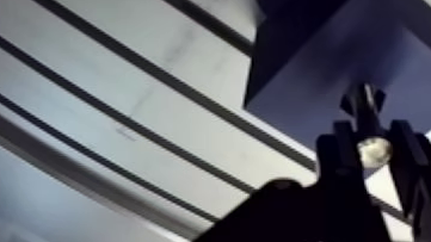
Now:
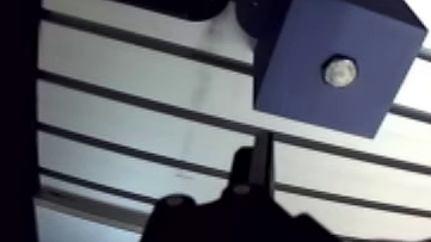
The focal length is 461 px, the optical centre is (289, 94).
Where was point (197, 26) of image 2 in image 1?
out of view
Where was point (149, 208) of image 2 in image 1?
[76, 153]
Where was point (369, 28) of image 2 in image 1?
[419, 63]
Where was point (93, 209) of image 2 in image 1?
[14, 136]
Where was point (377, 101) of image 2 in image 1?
hidden
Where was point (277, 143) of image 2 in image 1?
[242, 133]
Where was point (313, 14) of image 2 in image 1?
[363, 26]
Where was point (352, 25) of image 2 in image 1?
[402, 54]
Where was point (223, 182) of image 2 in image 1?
[166, 154]
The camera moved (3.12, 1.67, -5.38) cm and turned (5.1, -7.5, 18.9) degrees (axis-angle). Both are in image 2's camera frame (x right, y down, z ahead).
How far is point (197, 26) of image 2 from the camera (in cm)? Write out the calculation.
Same point in image 1: out of view, so can't triangulate
Estimated depth ≈ 29.9 cm
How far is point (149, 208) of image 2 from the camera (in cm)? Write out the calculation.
Same point in image 1: (76, 153)
Lens distortion: too large to triangulate
Estimated depth ≈ 38.7 cm
